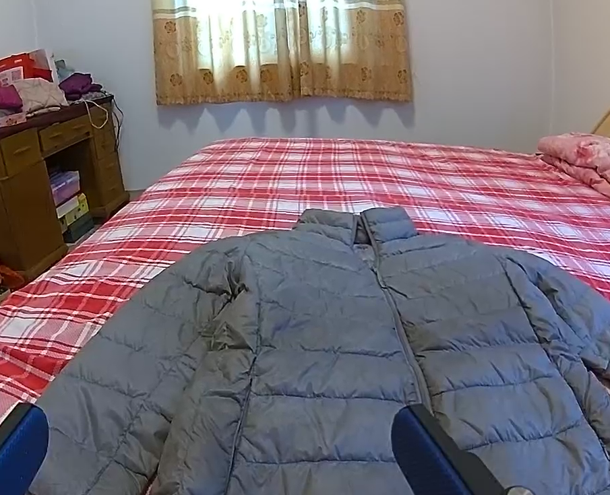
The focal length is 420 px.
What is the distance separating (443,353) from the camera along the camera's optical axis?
0.420 meters

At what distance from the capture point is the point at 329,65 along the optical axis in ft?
7.393

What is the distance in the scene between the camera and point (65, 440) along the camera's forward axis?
295 millimetres

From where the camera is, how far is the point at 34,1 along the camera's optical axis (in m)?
2.088

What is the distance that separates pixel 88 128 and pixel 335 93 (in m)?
1.449

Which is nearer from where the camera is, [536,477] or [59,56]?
[536,477]

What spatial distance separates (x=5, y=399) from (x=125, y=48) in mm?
2547

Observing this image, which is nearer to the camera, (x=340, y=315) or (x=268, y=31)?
(x=340, y=315)

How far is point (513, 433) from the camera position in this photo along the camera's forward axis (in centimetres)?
32.5

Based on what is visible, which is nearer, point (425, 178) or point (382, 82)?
point (425, 178)

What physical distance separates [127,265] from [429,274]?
46.7cm

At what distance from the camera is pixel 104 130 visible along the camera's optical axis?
2302 millimetres

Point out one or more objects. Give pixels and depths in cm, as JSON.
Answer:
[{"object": "wooden desk", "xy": [19, 186], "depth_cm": 153.9}, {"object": "bed", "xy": [518, 199], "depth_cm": 100.7}, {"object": "grey quilted puffer jacket", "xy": [323, 401], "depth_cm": 36.3}]

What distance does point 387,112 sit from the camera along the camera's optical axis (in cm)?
239.7

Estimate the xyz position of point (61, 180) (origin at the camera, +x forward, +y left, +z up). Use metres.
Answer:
(1.998, 1.323, 0.405)

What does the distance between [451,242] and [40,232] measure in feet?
6.016

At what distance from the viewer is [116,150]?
2463mm

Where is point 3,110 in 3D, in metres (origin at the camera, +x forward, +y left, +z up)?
(1.553, 1.418, 0.722)
